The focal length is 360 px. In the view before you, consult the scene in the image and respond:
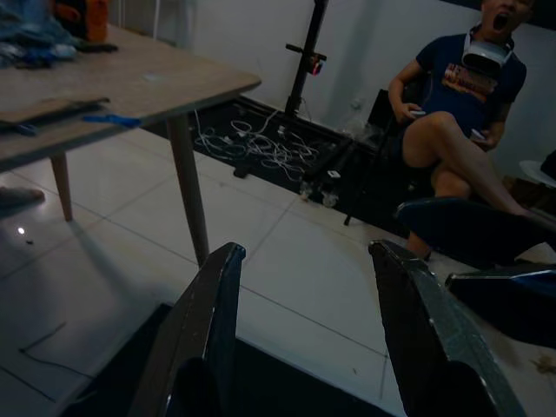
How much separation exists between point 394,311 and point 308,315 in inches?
41.98

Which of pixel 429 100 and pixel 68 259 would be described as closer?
pixel 68 259

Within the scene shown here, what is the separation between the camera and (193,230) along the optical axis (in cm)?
88.5

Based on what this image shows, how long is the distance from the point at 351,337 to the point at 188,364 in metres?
1.104

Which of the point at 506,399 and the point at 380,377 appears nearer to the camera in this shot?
the point at 506,399

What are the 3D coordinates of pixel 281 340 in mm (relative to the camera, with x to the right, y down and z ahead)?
(-2, 382, 1003)

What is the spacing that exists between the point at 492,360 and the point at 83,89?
0.609m

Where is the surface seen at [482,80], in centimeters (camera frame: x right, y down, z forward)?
(75.6, -47.6, 133.9)

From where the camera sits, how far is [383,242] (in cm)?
10.6

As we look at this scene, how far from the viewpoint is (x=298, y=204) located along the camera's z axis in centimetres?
163.5

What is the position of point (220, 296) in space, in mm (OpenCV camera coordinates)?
(-14, 21, 82)

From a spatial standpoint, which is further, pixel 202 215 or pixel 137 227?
pixel 137 227

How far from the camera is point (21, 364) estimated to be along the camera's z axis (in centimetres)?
79.5

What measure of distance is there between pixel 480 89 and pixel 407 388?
60.54 inches

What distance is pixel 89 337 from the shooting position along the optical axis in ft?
2.861

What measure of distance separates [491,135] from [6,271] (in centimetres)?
170.3

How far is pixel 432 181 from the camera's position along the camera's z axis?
125.6 centimetres

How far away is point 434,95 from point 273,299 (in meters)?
1.011

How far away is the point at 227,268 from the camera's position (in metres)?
0.092

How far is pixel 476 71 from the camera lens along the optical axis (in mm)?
1337

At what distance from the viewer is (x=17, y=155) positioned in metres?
0.368

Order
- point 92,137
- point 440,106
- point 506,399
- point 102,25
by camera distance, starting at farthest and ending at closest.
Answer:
point 440,106
point 102,25
point 92,137
point 506,399

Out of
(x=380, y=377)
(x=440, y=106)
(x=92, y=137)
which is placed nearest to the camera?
(x=92, y=137)
